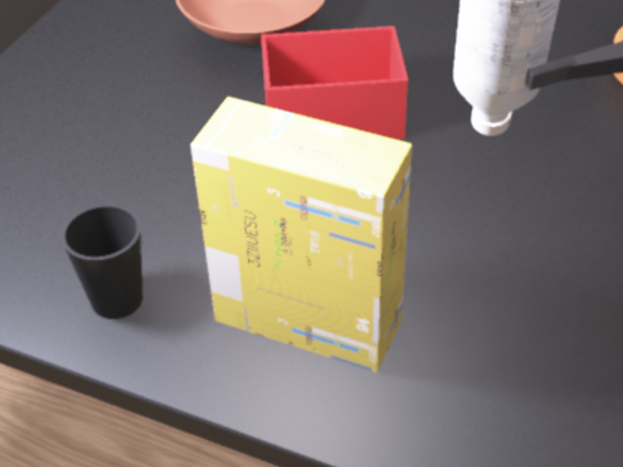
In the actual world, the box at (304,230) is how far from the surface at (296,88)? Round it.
28 cm.
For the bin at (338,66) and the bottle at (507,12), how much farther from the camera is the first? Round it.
44 cm.
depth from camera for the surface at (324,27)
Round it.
122 cm.
